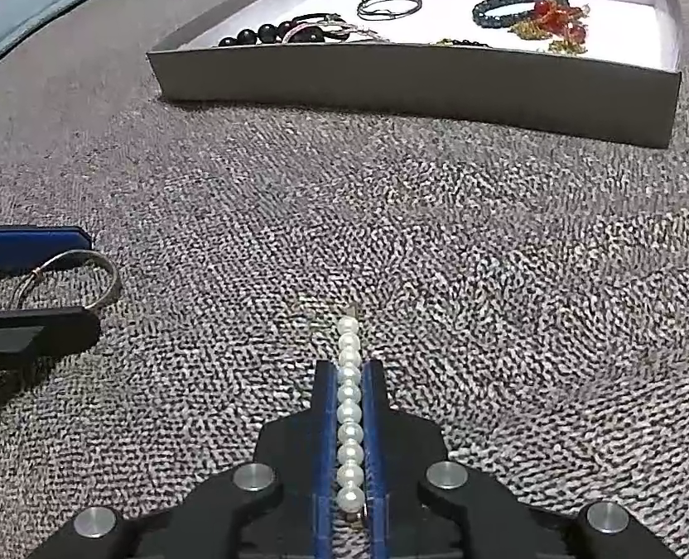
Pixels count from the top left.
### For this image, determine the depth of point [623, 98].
16.6 centimetres.

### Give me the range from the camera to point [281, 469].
8.7 centimetres.

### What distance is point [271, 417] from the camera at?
12.5 centimetres.

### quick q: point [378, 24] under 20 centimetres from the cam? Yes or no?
No.

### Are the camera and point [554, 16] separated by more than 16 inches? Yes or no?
No.

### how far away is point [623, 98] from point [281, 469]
17.5 centimetres.

